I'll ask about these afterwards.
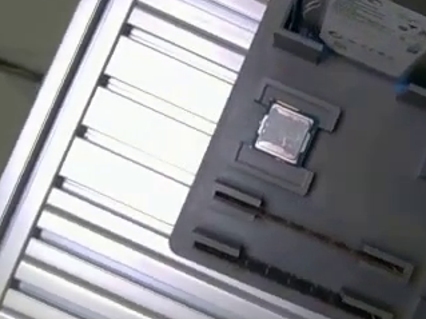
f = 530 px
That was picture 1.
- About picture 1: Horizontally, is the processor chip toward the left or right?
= right
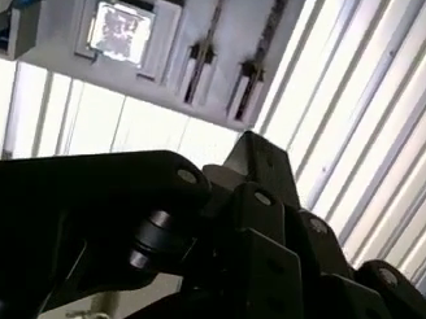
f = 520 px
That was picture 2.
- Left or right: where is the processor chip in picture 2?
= left
